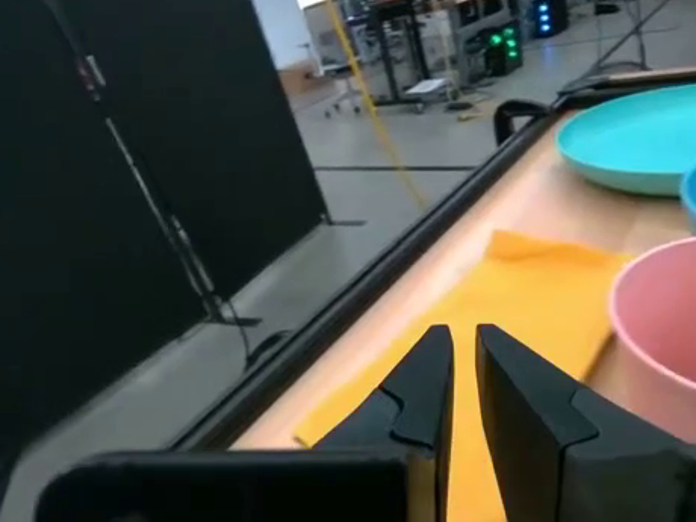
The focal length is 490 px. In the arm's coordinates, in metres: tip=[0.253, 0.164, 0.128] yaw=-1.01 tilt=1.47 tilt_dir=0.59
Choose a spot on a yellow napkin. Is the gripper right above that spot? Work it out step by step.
Yellow napkin: pixel (507, 304)
Spot straight below the gripper: below the picture
Offset right in the picture ≈ 0.025 m
Offset up in the picture ≈ 0.181 m
Picture right, in the arm's axes = (cos(yaw), sin(yaw)) = (cos(-1.01), sin(-1.01)) = (0.532, -0.847)
Picture up, in the arm's axes = (-sin(yaw), cos(yaw)) = (0.847, 0.532)
Move = offset right * picture right + offset up * picture up = 0.025 * (0.532, -0.847) + 0.181 * (0.847, 0.532) = (0.167, 0.075) m
Target = tip + move = (0.253, 0.164) + (0.167, 0.075) = (0.420, 0.239) m
Length of the move = sqrt(0.167^2 + 0.075^2) = 0.183 m
Lined up (within 0.02 m)? 0.183 >= 0.02, so no
